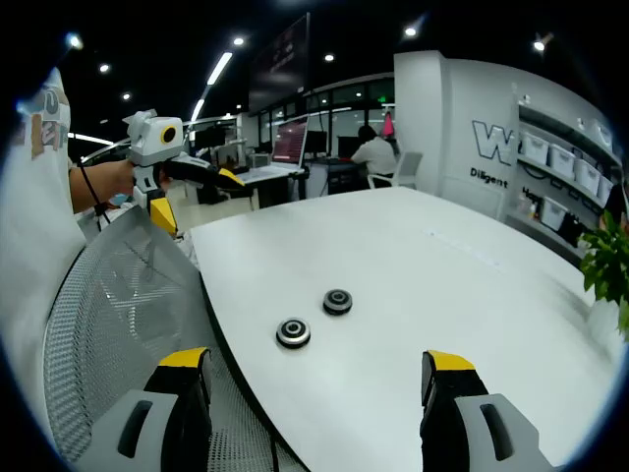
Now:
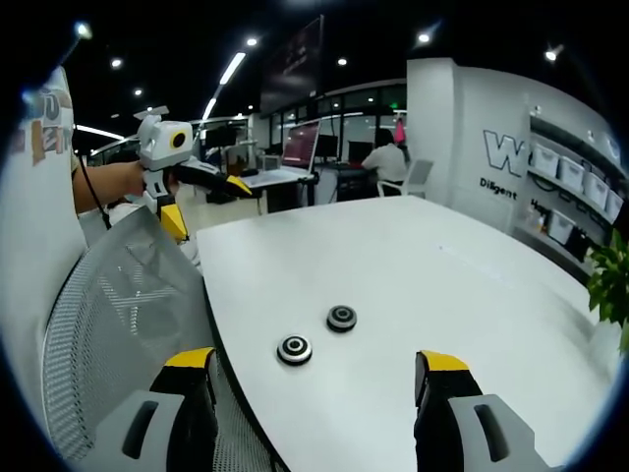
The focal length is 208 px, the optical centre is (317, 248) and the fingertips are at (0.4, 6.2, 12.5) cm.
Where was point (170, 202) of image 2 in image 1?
[160, 195]
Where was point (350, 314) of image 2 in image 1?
[345, 297]
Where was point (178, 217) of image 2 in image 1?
[168, 211]
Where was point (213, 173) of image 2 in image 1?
[205, 167]
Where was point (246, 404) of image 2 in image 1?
[246, 387]
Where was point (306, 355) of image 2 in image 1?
[304, 337]
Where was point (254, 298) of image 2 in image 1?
[251, 287]
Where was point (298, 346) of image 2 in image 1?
[296, 329]
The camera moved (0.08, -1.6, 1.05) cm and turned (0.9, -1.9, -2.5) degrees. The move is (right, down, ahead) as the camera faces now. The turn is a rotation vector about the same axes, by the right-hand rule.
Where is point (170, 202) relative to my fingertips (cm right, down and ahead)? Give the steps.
Same point in image 1: (160, 195)
Lens distortion: too large to triangulate
Depth by eye: about 20.3 cm
Right of the camera: about -17.9 cm
Down from the camera: about -5.7 cm
Offset = (right, down, depth) - fingertips = (-17.9, -5.7, 20.3) - (0.4, 6.2, 12.5) = (-18.3, -11.9, 7.8) cm
If I closed now, would that point be between the fingertips? no
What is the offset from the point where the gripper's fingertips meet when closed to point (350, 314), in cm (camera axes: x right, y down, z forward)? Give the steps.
Same point in image 1: (345, 297)
Lens distortion: too large to triangulate
Depth by eye: about 28.6 cm
Right of the camera: about 4.7 cm
Down from the camera: about 9.4 cm
Offset = (right, down, depth) - fingertips = (4.7, 9.4, 28.6) - (0.4, 6.2, 12.5) = (4.3, 3.2, 16.1) cm
If I closed now, would that point be between the fingertips? no
